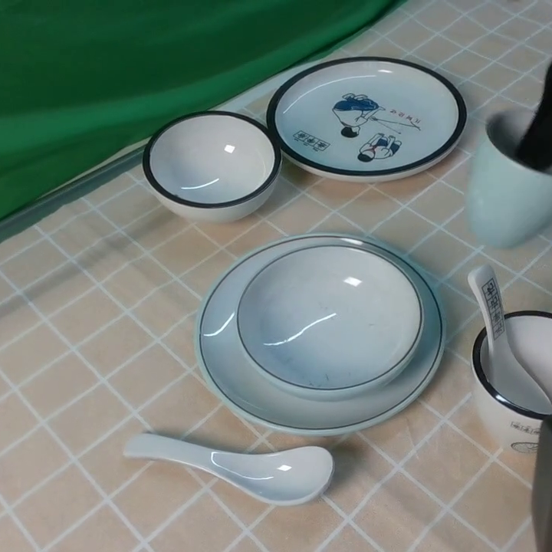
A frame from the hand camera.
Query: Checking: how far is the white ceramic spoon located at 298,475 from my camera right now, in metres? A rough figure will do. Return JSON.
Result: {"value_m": 0.44}
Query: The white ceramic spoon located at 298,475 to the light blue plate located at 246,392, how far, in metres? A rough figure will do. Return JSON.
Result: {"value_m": 0.07}
